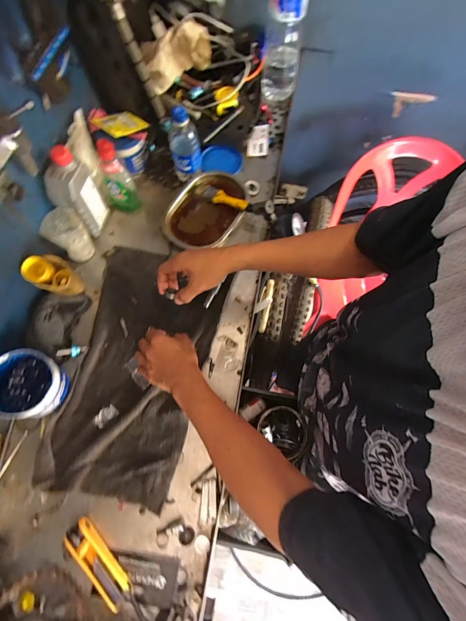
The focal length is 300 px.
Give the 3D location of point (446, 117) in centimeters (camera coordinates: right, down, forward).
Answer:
(68.8, -62.1, 96.2)

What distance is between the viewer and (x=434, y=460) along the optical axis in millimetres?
199

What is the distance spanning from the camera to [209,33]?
0.756 meters

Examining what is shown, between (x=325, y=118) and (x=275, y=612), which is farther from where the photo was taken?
(x=275, y=612)

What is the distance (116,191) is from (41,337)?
34.0 centimetres

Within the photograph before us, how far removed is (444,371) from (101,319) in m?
0.567

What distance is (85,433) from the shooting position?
52.4 centimetres

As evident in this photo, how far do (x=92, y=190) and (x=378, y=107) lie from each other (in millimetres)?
937

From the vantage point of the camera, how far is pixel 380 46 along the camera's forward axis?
779 mm

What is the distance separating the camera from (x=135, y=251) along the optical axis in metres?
0.659

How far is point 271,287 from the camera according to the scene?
74.3cm

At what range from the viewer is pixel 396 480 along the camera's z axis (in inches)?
9.12

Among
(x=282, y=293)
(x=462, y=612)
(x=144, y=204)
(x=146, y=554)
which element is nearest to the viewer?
(x=462, y=612)

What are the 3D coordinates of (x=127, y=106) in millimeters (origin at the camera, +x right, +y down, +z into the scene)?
(-243, -470, 688)

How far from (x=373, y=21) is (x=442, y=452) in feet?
3.115

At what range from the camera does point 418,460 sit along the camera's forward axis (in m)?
0.210

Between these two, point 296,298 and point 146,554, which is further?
point 296,298

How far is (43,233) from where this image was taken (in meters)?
0.568

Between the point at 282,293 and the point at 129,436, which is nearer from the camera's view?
the point at 129,436

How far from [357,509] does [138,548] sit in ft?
1.300

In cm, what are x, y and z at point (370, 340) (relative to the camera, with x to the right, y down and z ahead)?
(14.1, 3.1, 30.6)

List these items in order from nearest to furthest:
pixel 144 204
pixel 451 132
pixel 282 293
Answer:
1. pixel 144 204
2. pixel 282 293
3. pixel 451 132

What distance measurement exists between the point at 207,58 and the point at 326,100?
42.1 centimetres
